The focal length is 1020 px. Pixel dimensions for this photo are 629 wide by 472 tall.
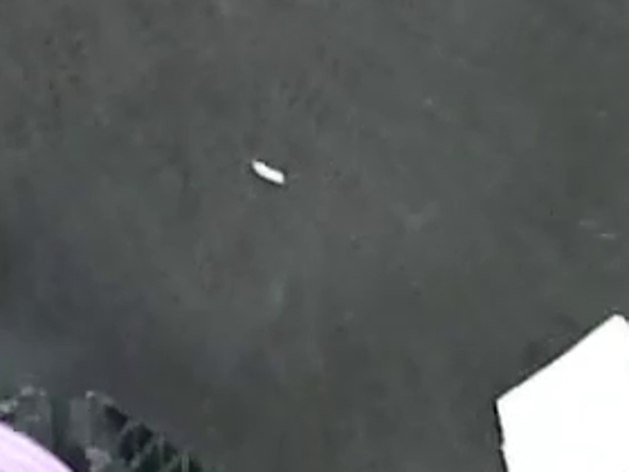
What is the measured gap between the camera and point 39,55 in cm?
11.5

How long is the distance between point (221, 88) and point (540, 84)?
0.042 m

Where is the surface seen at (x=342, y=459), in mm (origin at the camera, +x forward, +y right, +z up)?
(139, 4, -30)

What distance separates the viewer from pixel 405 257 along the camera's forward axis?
0.136m

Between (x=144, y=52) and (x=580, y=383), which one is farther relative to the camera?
(x=580, y=383)

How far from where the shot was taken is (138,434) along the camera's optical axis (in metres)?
0.120

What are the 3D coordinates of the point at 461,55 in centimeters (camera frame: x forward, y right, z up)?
(13.3, 1.8, 2.2)

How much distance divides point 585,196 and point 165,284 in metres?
0.058

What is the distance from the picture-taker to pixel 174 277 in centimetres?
12.6

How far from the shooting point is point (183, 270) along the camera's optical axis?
0.126 meters

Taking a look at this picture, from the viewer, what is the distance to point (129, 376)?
12.6cm

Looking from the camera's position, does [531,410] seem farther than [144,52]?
Yes

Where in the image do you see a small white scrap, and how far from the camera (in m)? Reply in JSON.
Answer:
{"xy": [587, 423], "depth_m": 0.152}

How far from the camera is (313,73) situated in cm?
12.7

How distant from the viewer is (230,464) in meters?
0.134

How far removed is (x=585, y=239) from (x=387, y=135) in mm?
33

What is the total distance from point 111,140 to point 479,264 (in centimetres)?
5.2
